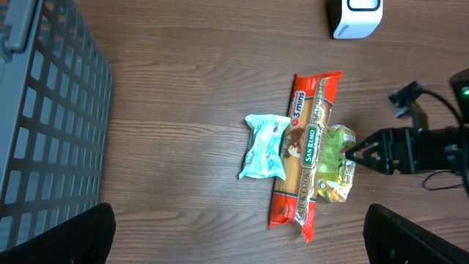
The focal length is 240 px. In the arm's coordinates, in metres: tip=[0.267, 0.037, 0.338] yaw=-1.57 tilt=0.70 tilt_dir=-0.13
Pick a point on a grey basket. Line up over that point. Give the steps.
Grey basket: pixel (56, 81)
Going straight down, the gripper lands at: (214, 195)
Offset right in the image ≈ -0.179 m
Offset up in the image ≈ 0.122 m
Image right, in the arm's axes = (cos(yaw), sin(yaw)) = (cos(-1.57), sin(-1.57)) = (0.001, -1.000)
Image up, in the arm's axes = (-sin(yaw), cos(yaw)) = (1.000, 0.001)
Move = offset right * image right + offset up * image up = -0.179 * (0.001, -1.000) + 0.122 * (1.000, 0.001) = (0.122, 0.179) m
Target = tip + move = (0.267, 0.037) + (0.122, 0.179) = (0.389, 0.216) m
Length of the move = sqrt(0.122^2 + 0.179^2) = 0.217 m
Lined up before the move (within 0.02 m)? 0.217 >= 0.02, so no
